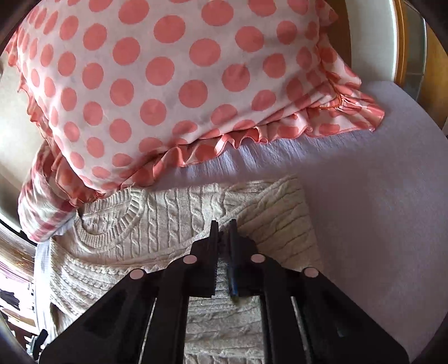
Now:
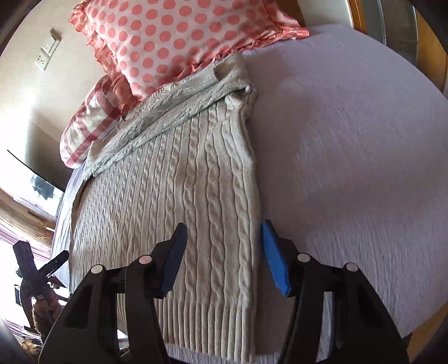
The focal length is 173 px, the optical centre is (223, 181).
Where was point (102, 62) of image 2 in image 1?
[37, 122]
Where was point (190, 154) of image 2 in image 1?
out of view
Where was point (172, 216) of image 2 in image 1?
out of view
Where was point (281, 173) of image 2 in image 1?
out of view
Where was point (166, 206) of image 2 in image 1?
out of view
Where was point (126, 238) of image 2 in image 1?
out of view
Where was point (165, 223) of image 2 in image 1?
out of view
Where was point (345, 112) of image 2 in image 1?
out of view
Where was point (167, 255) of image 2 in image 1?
on the gripper
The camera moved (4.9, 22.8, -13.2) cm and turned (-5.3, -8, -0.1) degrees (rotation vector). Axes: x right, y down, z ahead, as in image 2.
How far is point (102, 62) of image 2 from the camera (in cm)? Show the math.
In image 1: (37, 122)
Lens distortion: too large to triangulate
Depth by eye ≈ 31.6 cm
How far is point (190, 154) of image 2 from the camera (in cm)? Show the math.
In image 1: out of view, so can't triangulate
Depth by eye ≈ 19.0 cm
